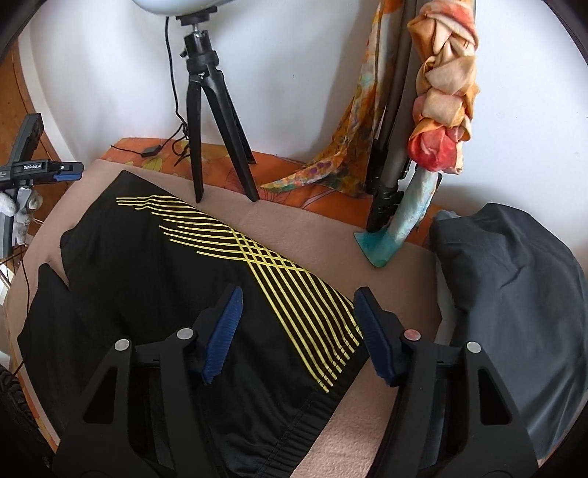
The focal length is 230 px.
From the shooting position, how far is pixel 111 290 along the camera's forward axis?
0.644ft

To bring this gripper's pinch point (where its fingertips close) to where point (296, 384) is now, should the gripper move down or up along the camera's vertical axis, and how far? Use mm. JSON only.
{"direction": "down", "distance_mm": 78}

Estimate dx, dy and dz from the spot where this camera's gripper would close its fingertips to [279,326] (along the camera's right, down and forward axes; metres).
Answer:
(-0.015, 0.039, 0.050)

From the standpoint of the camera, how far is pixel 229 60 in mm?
221

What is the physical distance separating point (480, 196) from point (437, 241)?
166mm

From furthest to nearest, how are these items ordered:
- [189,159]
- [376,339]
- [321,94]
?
[189,159], [321,94], [376,339]

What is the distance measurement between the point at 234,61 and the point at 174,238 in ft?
0.778

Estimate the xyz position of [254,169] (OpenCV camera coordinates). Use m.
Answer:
(-0.059, -0.094, 0.307)

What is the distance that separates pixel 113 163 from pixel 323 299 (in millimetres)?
488

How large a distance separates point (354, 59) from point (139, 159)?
1.319ft

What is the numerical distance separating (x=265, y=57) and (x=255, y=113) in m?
0.092

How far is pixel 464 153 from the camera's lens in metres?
0.209

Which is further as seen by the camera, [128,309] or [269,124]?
[269,124]

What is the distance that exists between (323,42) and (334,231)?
217 mm

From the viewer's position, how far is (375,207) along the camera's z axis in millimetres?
216

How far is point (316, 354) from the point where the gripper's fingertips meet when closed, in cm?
7.1

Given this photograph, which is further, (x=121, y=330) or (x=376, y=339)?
(x=121, y=330)

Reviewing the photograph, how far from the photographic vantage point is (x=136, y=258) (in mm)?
221

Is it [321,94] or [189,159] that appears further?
[189,159]

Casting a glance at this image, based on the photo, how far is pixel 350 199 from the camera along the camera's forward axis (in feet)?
0.887

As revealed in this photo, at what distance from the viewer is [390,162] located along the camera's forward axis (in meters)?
0.184

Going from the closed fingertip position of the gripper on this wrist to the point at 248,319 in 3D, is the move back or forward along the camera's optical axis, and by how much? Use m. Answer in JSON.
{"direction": "forward", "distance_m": 0.050}

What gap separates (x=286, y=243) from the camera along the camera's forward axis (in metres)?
0.233

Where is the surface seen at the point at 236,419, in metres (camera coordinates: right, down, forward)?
(-0.046, 0.142, 0.128)

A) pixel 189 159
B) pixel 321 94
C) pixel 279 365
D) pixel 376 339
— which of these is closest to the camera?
pixel 376 339

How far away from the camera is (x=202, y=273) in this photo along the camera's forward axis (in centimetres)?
20.9

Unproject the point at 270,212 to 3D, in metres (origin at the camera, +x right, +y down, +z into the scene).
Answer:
(-0.029, -0.027, 0.256)
